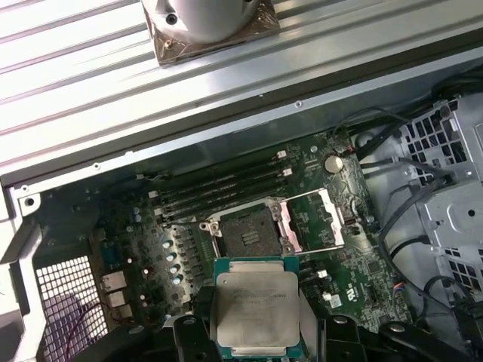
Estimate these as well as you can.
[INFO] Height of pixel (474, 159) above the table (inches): 3.7
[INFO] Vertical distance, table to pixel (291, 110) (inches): 6.6
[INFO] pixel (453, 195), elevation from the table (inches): 3.8
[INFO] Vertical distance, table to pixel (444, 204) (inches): 3.8
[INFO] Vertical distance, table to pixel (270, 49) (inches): 0.0
